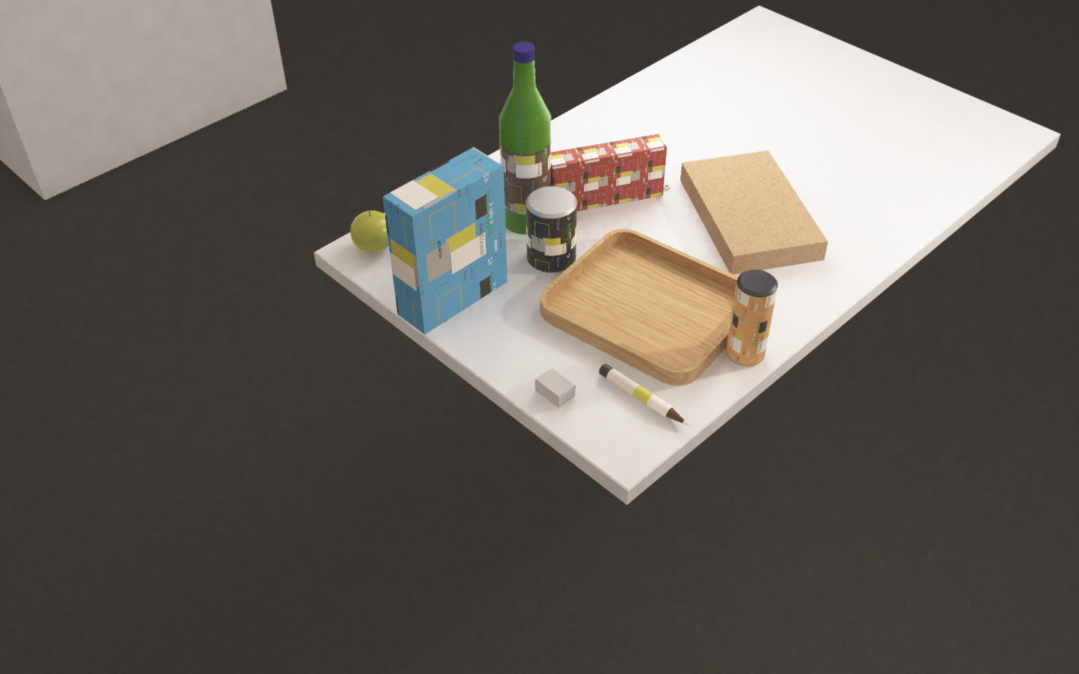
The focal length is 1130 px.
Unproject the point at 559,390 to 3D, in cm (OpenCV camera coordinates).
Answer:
(2.6, 7.0, 147.1)

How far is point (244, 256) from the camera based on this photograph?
2717 mm

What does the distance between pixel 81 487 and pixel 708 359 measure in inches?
53.13

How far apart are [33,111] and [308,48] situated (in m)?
0.927

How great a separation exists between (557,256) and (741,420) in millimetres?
836

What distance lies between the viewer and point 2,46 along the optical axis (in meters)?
2.602

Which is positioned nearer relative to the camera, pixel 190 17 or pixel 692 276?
pixel 692 276

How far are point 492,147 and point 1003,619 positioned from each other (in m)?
1.740

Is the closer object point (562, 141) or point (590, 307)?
point (590, 307)

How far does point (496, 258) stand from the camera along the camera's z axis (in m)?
1.609

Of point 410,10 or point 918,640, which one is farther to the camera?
point 410,10

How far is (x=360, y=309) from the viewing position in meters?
2.579

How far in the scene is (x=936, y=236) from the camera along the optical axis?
5.683ft

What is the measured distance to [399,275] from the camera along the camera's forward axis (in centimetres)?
154.4

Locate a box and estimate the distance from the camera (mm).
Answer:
[752, 212], 1716 mm

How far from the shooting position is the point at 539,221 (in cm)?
160.7

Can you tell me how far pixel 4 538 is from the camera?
83.66 inches

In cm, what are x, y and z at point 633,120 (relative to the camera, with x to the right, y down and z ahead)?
(16.4, -37.7, 196.4)
